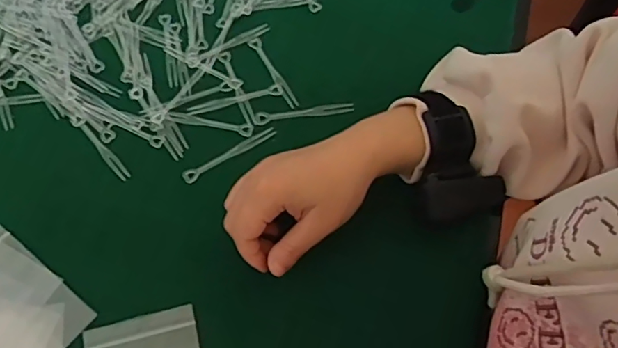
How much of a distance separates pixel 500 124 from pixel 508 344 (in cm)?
14.9

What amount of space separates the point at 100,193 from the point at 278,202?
0.167m

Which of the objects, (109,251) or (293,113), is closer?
(109,251)

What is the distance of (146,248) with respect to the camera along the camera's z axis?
0.422 meters

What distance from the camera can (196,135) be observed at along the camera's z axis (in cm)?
46.7

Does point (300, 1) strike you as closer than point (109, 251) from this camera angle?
No

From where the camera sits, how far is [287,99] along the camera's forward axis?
48.1cm

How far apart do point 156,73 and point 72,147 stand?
0.101 m

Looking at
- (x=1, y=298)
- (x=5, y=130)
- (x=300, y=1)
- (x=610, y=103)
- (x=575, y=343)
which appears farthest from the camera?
(x=300, y=1)

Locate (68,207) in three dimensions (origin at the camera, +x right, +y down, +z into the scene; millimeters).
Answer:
(-197, 28, 437)

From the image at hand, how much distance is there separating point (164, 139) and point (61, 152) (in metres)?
0.089

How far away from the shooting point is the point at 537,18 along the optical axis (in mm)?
1574

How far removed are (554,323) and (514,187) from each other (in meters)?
0.126

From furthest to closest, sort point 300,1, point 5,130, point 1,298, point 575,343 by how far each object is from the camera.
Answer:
point 300,1 > point 5,130 > point 1,298 > point 575,343

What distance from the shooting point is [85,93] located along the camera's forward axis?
486 millimetres

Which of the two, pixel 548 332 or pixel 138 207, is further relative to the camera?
pixel 138 207

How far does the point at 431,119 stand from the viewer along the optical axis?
38.7cm

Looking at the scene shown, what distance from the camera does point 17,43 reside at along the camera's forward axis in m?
0.510

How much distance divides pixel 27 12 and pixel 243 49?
22.0 centimetres

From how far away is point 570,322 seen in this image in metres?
0.305

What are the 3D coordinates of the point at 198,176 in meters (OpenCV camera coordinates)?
(-0.093, 0.002, 0.450)

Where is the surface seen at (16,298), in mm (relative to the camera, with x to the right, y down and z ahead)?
(-222, 95, 404)

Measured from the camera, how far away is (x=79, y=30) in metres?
0.515
